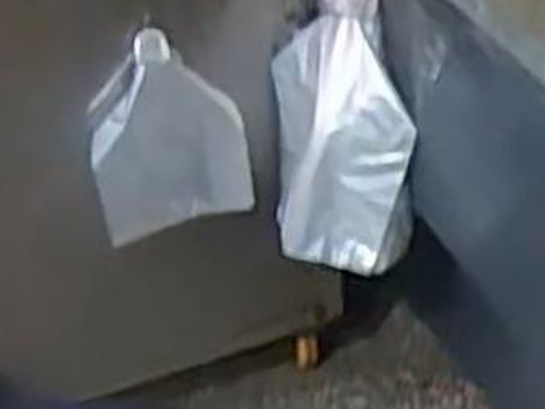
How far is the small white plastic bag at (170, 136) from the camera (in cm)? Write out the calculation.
Edge pixels: (137, 31), (188, 221)
Physical span ≈ 25.1 cm
Span in pixels = √((188 - 137)² + (221 - 31)²) = 197 px
Focal length ≈ 1230 px
Depth = focal length · physical span / span in pixels = 1230 · 25.1 / 197 = 156.7 cm
